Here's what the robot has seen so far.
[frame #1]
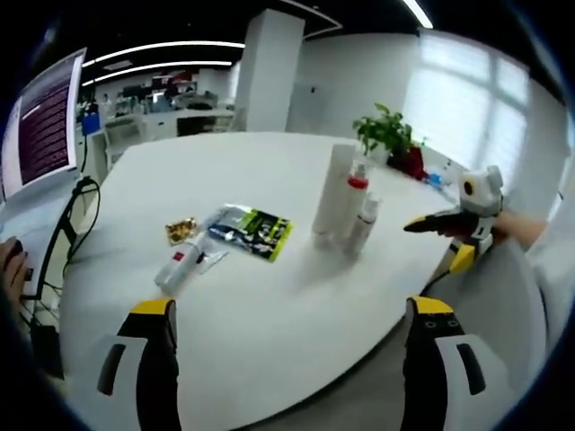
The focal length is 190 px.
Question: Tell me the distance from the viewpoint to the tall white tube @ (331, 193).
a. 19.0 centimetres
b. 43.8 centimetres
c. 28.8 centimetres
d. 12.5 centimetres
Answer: c. 28.8 centimetres

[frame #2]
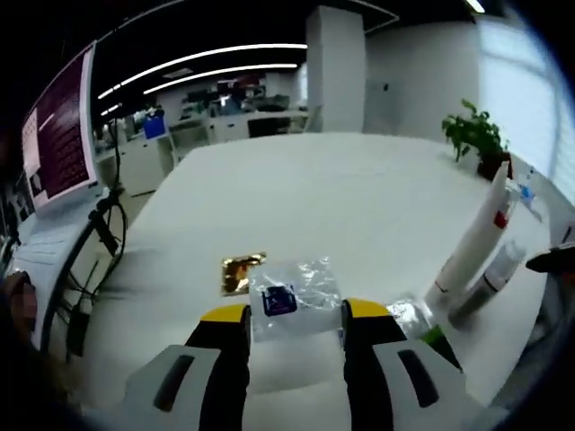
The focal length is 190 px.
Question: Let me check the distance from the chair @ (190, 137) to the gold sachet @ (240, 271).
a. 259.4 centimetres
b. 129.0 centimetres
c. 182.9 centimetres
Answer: c. 182.9 centimetres

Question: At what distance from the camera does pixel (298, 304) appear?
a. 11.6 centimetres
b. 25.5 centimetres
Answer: a. 11.6 centimetres

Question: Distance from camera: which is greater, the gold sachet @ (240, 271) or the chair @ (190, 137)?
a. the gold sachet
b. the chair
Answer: b. the chair

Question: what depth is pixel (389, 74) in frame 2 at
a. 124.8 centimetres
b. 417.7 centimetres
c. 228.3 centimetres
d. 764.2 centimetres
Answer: c. 228.3 centimetres

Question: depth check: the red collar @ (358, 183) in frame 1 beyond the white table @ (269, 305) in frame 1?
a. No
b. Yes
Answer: b. Yes

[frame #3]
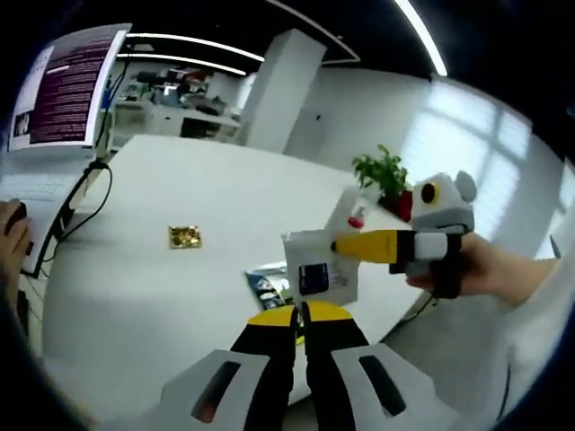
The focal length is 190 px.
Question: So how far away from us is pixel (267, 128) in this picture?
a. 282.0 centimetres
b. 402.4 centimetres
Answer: a. 282.0 centimetres

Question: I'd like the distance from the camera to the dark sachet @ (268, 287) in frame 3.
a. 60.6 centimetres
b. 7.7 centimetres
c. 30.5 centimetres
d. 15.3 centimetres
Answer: c. 30.5 centimetres

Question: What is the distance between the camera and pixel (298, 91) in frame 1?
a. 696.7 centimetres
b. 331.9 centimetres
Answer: b. 331.9 centimetres

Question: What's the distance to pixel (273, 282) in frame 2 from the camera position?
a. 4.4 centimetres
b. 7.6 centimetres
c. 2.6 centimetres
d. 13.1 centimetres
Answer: d. 13.1 centimetres

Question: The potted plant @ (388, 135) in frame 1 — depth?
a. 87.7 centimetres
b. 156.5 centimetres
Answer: a. 87.7 centimetres

